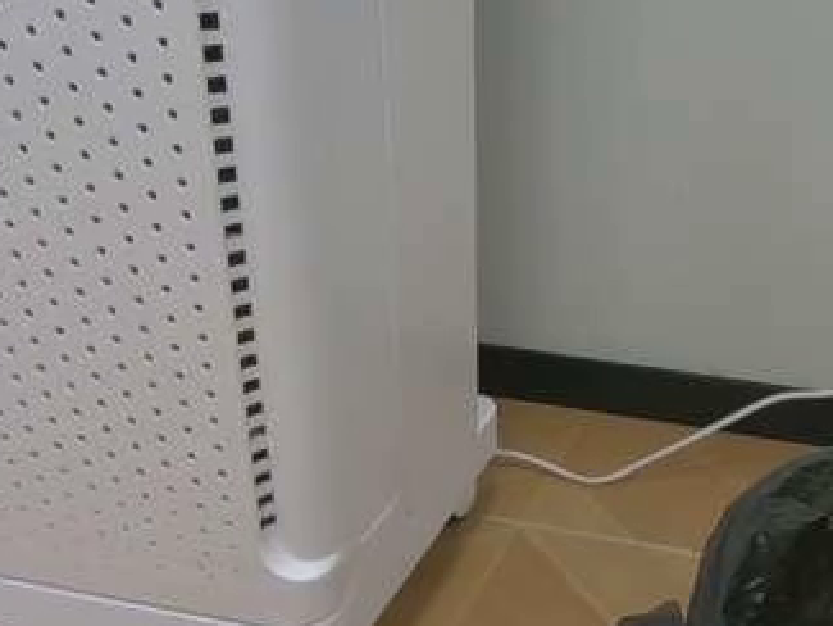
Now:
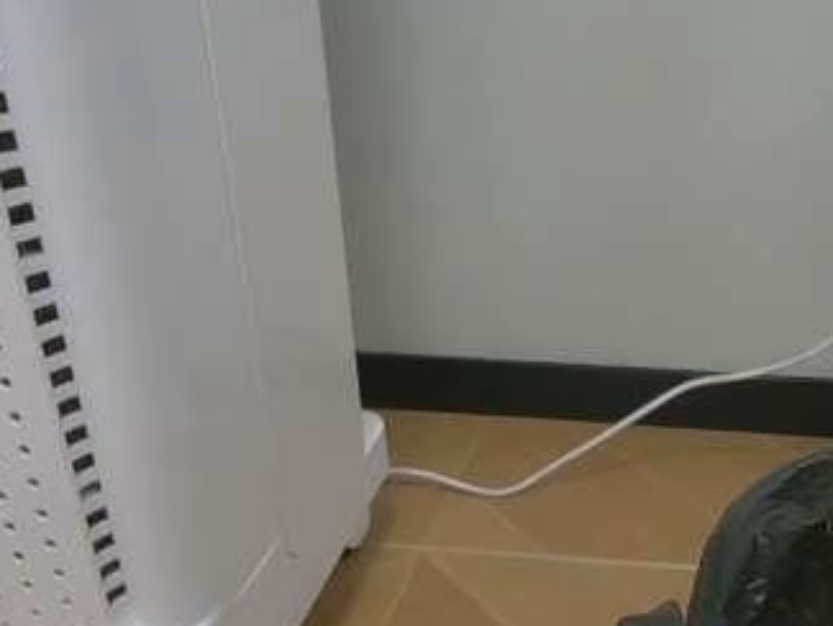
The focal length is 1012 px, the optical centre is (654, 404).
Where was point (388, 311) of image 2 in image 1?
[508, 308]
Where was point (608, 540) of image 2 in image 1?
[687, 532]
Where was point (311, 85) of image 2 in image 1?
[461, 106]
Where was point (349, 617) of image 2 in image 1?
[450, 575]
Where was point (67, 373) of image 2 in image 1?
[250, 334]
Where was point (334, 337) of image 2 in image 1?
[459, 322]
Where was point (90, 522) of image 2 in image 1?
[255, 459]
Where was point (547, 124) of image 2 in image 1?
[665, 148]
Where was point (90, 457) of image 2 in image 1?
[260, 405]
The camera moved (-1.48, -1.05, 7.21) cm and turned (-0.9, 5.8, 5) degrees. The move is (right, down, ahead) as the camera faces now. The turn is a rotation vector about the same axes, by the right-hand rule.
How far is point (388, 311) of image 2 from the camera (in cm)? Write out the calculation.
Same point in image 1: (508, 308)
Lens distortion: small
Corrected for the turn = (508, 308) rotated by (0.9, -5.8, -5) degrees = (393, 308)
Shift in x = 393 - 388 = 5 px, too small to triangulate
Depth by eye ≈ 97.6 cm
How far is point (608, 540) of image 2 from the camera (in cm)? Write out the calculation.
Same point in image 1: (687, 532)
Lens distortion: small
Corrected for the turn = (687, 532) rotated by (0.9, -5.8, -5) degrees = (595, 517)
Shift in y = 517 - 540 = -23 px
Pixels from centre = 517 - 404 = 113 px
Depth = (focal length · move down - pixels from centre · move ahead) / shift = (1012 · (-1.05) - 113 · 7.21) / (-23) = (-1062.6 - 814.73) / (-23) = -1877.33 / (-23) = 81.6 cm
